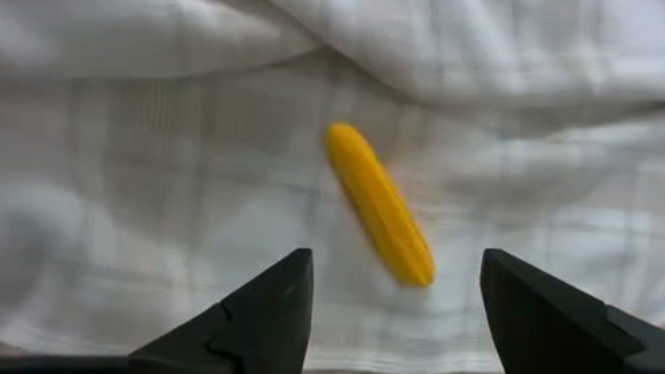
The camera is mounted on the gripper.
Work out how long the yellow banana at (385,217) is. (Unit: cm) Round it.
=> ~7 cm
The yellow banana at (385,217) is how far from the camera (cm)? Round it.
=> ~15 cm
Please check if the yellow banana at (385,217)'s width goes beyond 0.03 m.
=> Nope
